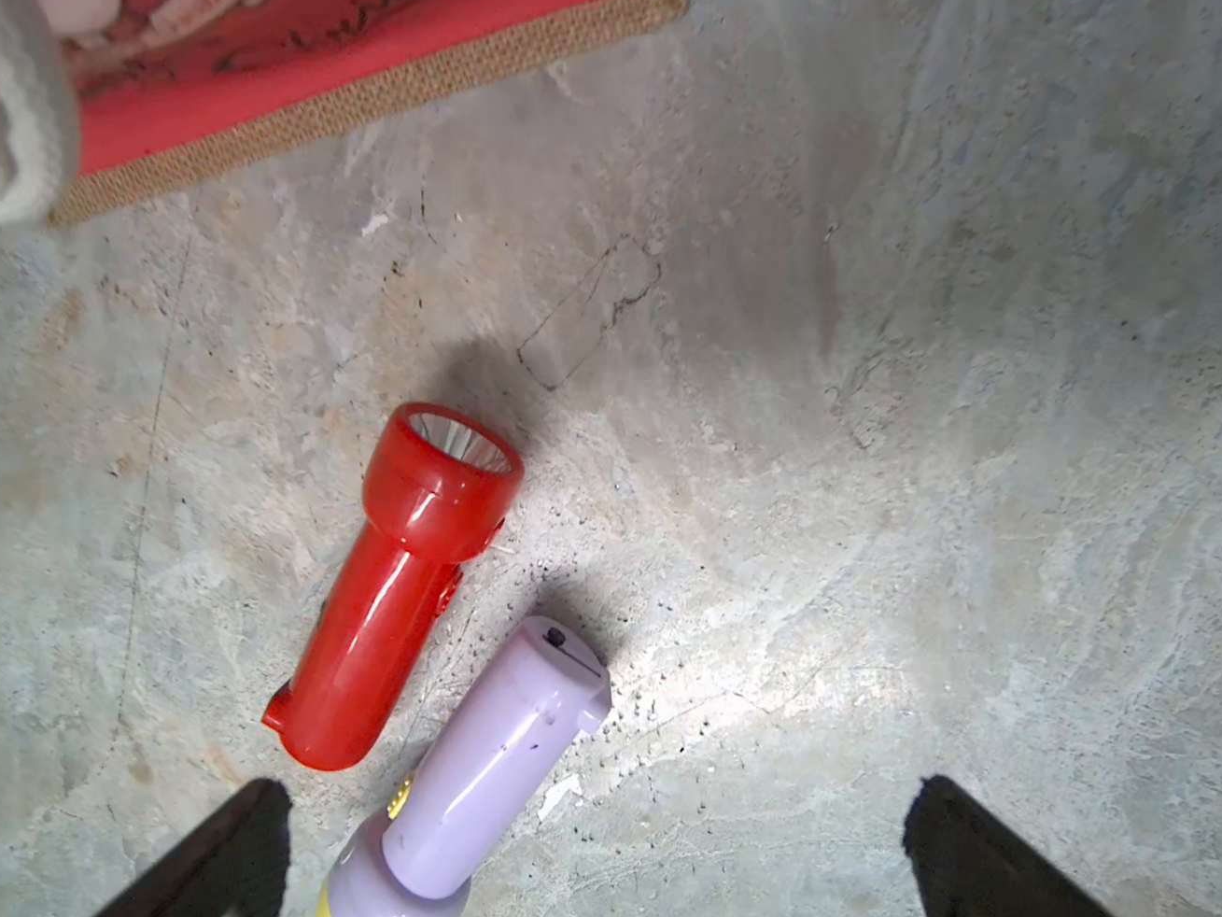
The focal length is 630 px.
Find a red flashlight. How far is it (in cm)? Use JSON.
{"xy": [397, 592], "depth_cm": 19.5}
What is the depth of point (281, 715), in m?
0.212
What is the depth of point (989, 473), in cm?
19.5
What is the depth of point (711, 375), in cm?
20.7
